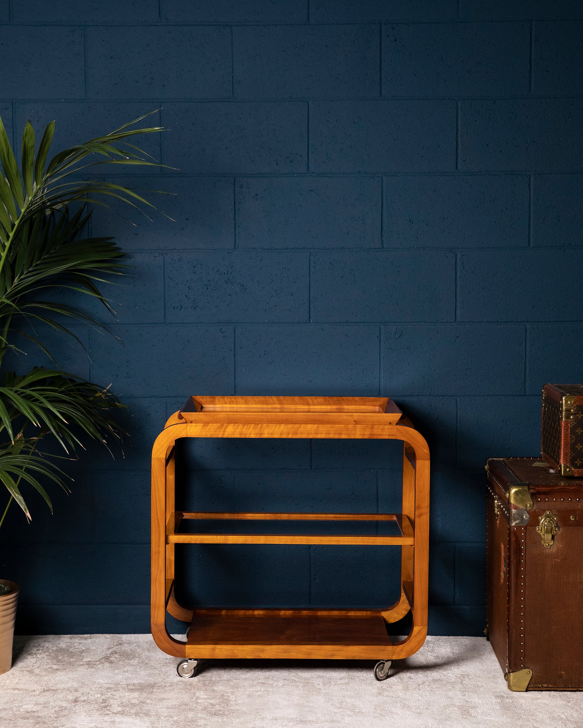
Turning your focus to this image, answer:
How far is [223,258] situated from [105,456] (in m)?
0.93

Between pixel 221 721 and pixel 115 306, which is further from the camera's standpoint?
pixel 115 306

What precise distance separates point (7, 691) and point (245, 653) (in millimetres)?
818

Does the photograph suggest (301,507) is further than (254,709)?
Yes

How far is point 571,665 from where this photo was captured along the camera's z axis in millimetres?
2148

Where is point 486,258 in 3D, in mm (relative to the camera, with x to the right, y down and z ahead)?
(767, -416, 2502)

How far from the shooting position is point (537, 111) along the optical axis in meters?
2.45

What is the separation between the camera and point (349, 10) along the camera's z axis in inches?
95.7

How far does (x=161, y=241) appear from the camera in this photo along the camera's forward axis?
2510 millimetres

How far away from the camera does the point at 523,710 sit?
81.2 inches

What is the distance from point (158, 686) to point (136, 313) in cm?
137

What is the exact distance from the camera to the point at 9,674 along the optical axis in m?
2.28

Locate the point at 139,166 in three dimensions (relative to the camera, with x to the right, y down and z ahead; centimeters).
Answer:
(-59, -77, 248)

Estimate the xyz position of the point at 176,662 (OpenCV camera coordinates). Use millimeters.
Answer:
(-427, 1107, 2354)

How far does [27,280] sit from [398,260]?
4.52 feet

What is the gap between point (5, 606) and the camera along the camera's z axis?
2.25 metres

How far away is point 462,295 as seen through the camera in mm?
2516

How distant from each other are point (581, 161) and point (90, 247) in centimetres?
192

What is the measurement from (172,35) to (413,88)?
95cm

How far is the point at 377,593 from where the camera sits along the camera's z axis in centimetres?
259
